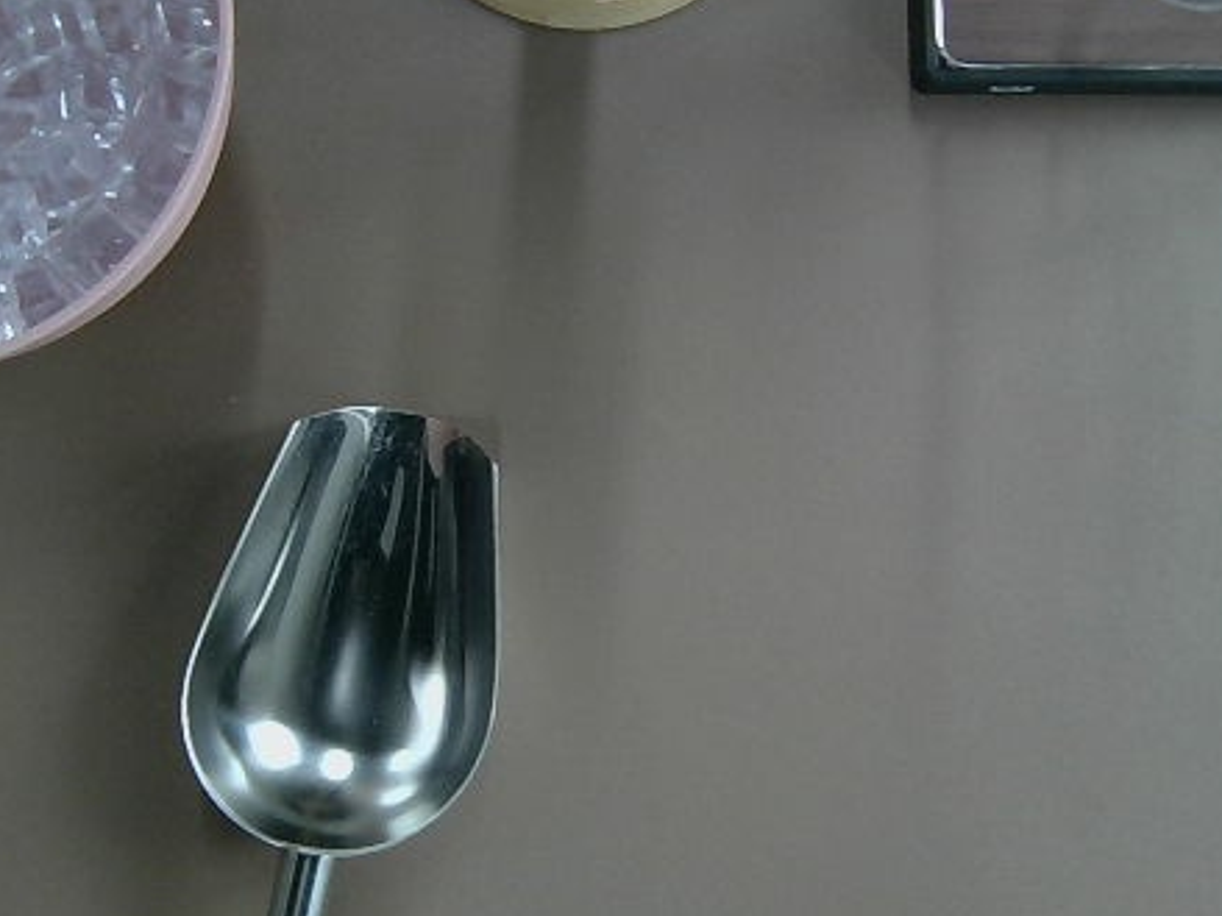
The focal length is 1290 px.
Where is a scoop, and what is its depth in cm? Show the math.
Position in the image: (338, 697)
Opposite edges: (184, 727), (423, 826)
Apparent size = √((423 - 184)² + (826 - 727)²) = 259 px
True size ≈ 8.2 cm
Distance from the camera = focal length · true size / apparent size = 1290 · 8.2 / 259 = 40.8 cm
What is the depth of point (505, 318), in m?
0.459
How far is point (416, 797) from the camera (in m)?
0.417
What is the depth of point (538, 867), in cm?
45.8
